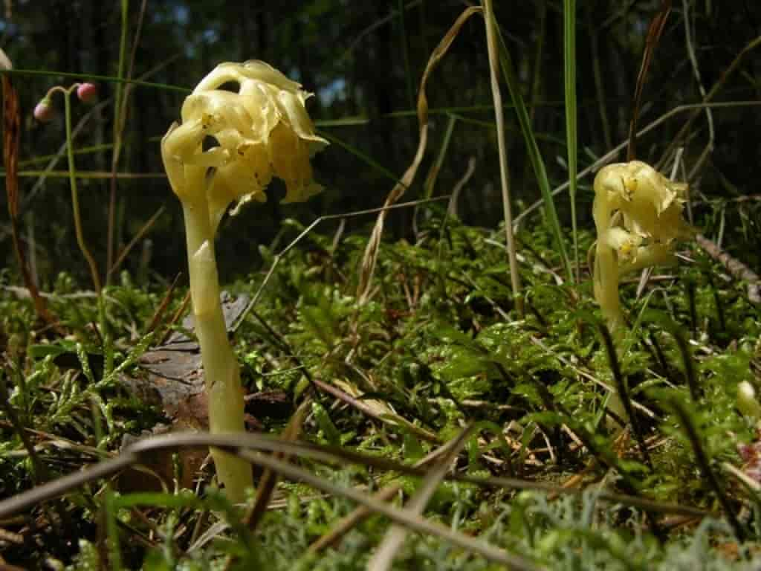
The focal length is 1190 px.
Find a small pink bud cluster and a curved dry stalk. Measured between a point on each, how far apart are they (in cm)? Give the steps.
Small pink bud cluster: pixel (47, 105), depth ~ 38.6 cm
Curved dry stalk: pixel (415, 161), depth ~ 39.8 cm
Gap across the image ~ 12.1 cm
Depth gap = 39.8 - 38.6 = 1.2 cm
Distance = sqrt(gap across the image**2 + depth gap**2) = sqrt(12.1**2 + 1.2**2) = 12.2 cm
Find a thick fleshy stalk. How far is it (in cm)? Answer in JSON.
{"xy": [216, 347], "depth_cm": 30.1}
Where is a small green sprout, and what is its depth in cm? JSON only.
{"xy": [225, 180], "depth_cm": 30.3}
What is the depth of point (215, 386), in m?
0.297
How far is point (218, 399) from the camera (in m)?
0.296
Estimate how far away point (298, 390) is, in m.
0.355
